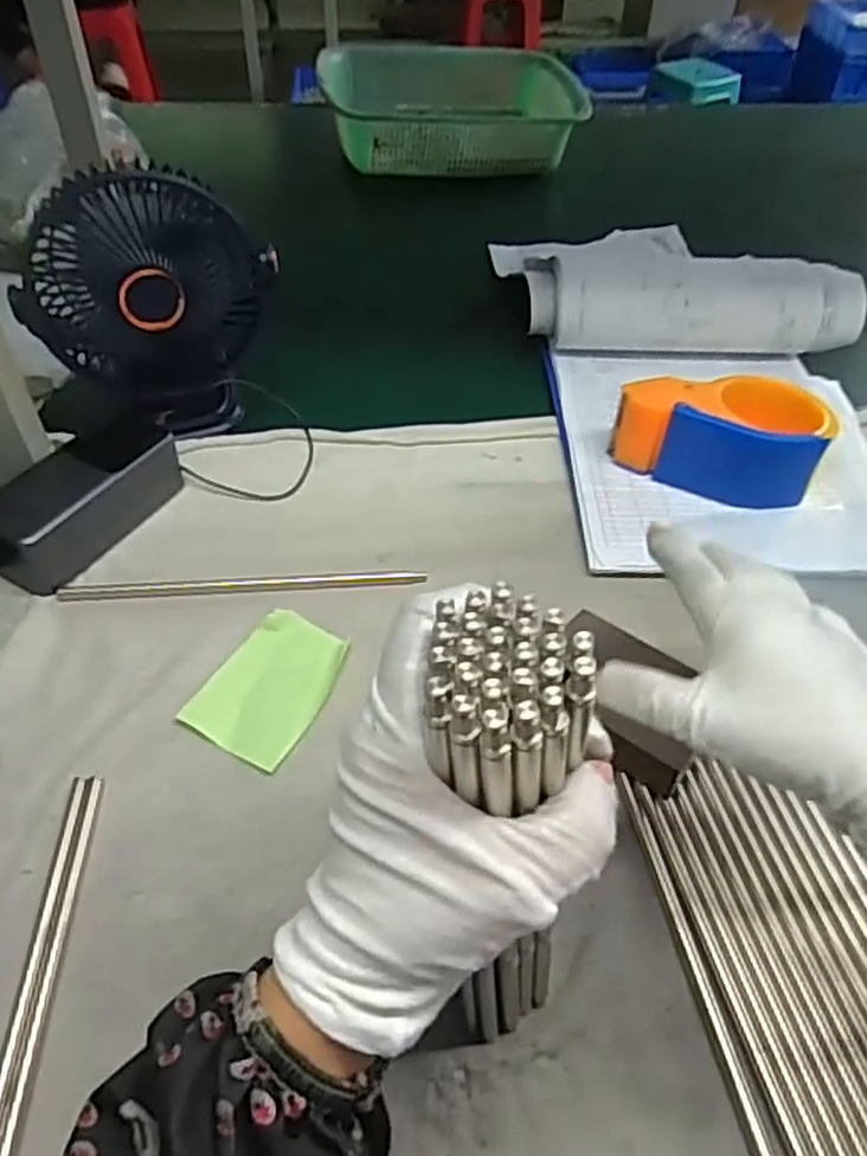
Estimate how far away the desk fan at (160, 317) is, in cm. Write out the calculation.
Opposite edges: (33, 216), (249, 346)
Physical span ≈ 17.5 cm
Span in pixels = √((249 − 33)² + (346 − 216)²) = 252 px
Focal length ≈ 820 px
Depth = focal length × physical span ÷ span in pixels = 820 × 17.5 ÷ 252 = 56.9 cm
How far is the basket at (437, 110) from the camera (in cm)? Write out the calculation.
Opposite edges: (325, 99), (591, 111)
Physical span ≈ 31.4 cm
Span in pixels = √((591 − 325)² + (111 − 99)²) = 266 px
Depth = focal length × physical span ÷ span in pixels = 820 × 31.4 ÷ 266 = 96.8 cm
